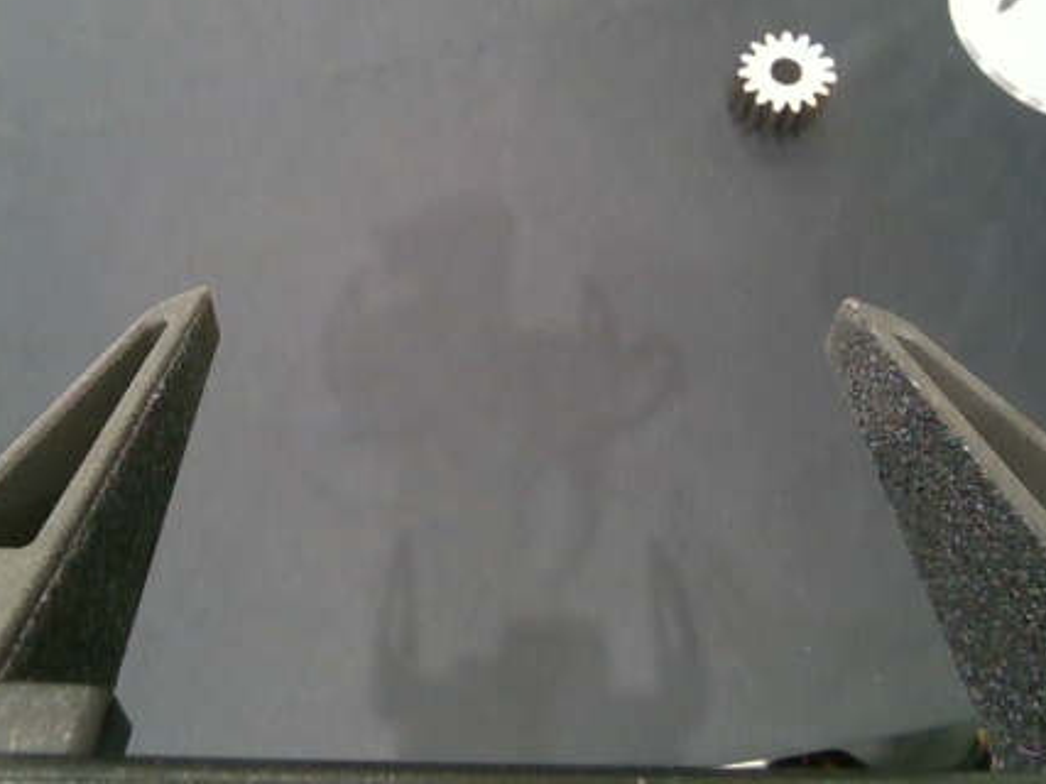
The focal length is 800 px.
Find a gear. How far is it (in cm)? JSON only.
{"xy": [787, 77], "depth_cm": 37.4}
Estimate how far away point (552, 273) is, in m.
0.378
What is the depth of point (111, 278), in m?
0.397
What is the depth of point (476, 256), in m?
0.384
